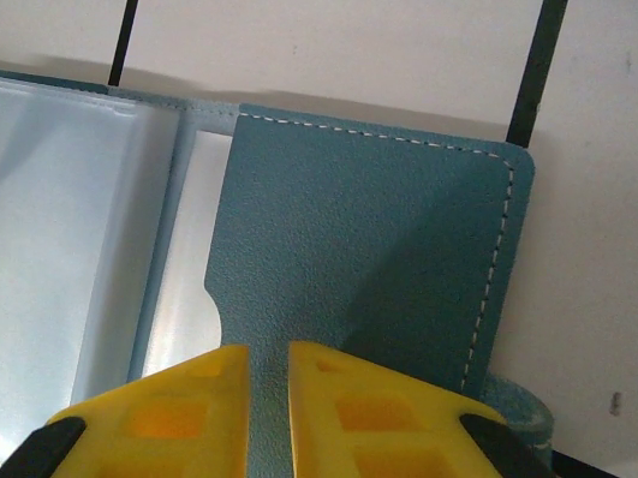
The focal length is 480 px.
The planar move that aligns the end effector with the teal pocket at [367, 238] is 1.9 centimeters to the right and 2.5 centimeters up.
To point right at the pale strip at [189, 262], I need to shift 1.8 centimeters to the left and 1.0 centimeters up.
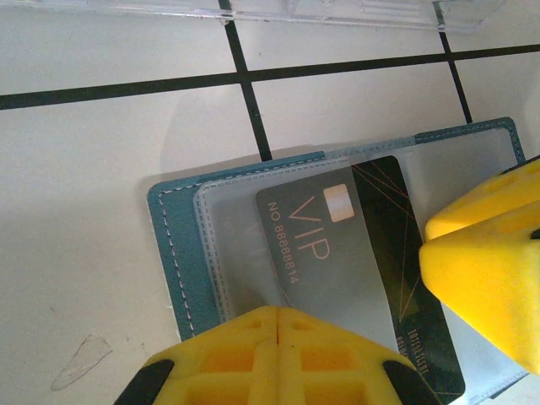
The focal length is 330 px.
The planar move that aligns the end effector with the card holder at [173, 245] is 2.8 centimeters to the left and 2.0 centimeters up.
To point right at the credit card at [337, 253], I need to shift 2.0 centimeters to the right and 1.2 centimeters up.
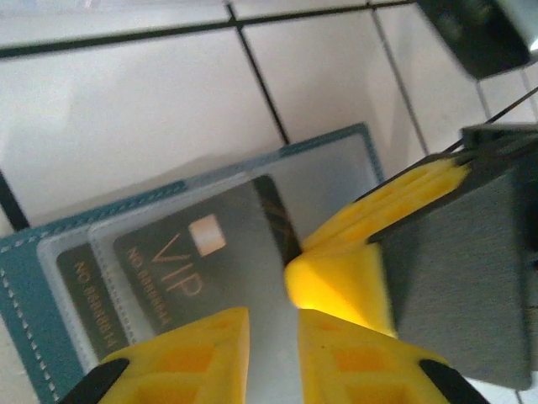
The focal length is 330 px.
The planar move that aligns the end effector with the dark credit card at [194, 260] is 2.5 centimeters to the left and 0.7 centimeters up.
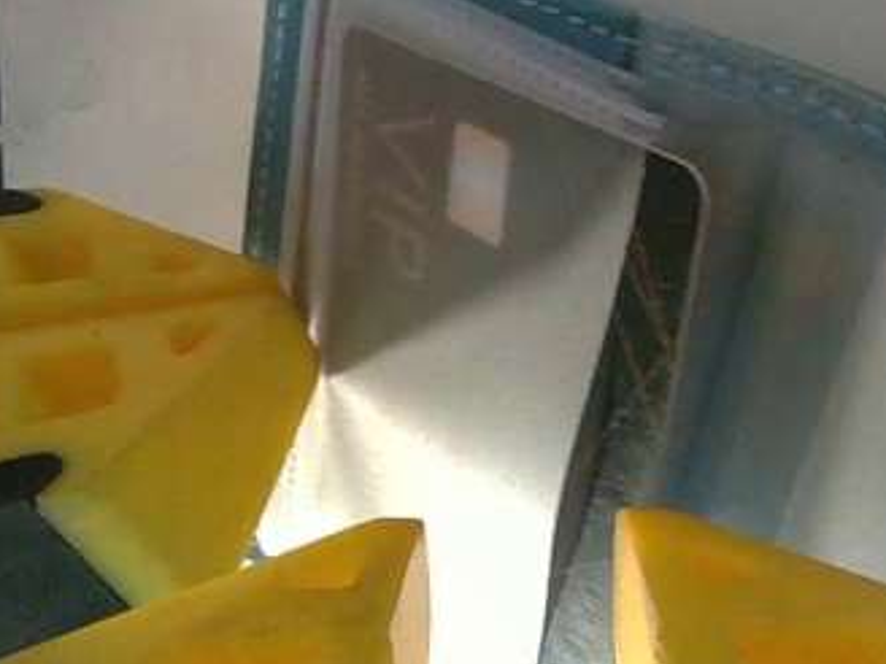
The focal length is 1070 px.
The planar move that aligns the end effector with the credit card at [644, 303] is 1.3 centimeters to the right and 1.5 centimeters up.
